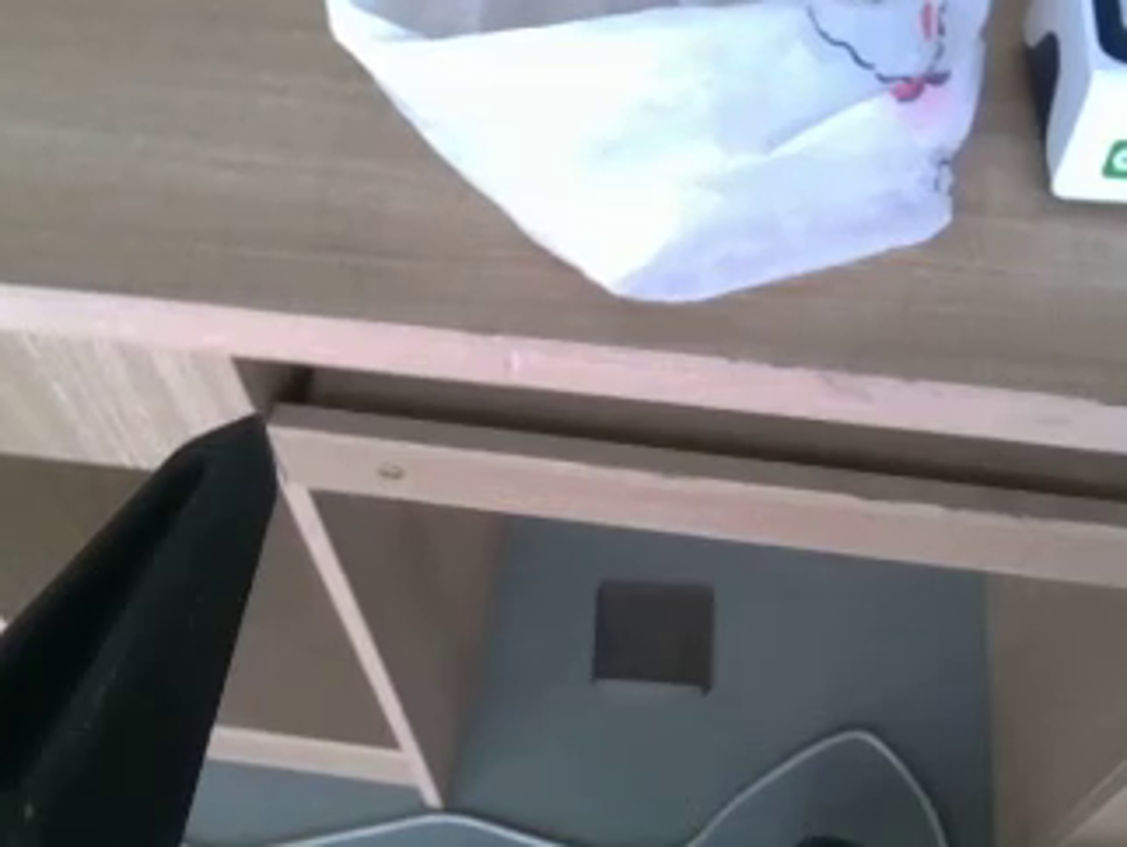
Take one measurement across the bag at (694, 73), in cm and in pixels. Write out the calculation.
Physical size ≈ 22.7 cm
Edges: (372, 73), (978, 73)
Apparent size = 978 − 372 = 606 px
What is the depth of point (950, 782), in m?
1.057
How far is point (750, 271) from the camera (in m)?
0.425
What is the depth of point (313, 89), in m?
0.494
